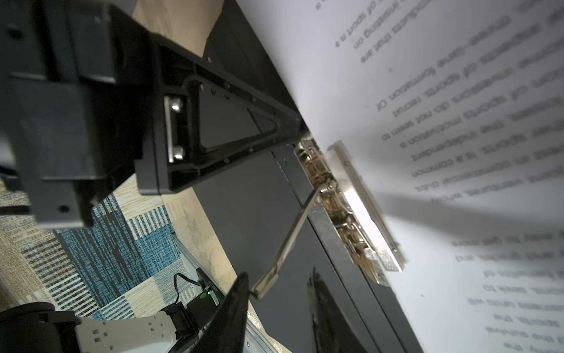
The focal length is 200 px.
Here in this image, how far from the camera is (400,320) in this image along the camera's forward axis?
4.95 inches

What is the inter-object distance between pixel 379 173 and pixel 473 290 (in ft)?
0.205

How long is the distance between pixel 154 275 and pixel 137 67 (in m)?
0.822

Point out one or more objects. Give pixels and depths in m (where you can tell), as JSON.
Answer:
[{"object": "spine clip", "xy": [360, 210], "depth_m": 0.115}, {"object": "raised lever", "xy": [286, 241]}]

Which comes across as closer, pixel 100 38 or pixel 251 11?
pixel 100 38

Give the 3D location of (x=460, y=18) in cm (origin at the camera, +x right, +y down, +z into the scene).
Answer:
(5.9, -4.8, 6.5)

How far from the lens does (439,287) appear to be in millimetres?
100

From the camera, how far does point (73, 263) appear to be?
549 millimetres

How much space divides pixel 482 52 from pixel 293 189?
0.384 ft

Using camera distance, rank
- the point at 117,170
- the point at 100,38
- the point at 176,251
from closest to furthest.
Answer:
the point at 100,38 < the point at 117,170 < the point at 176,251

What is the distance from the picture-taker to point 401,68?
0.261ft

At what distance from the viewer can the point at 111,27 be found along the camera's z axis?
0.061 m

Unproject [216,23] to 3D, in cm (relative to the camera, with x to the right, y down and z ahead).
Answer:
(-4.8, -10.8, 15.1)

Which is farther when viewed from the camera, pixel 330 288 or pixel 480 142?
pixel 330 288

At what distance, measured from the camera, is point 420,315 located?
0.113 meters

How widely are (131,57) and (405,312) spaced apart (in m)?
0.181

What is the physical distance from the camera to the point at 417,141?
8.5 centimetres

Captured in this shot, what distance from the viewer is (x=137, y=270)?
0.659 meters
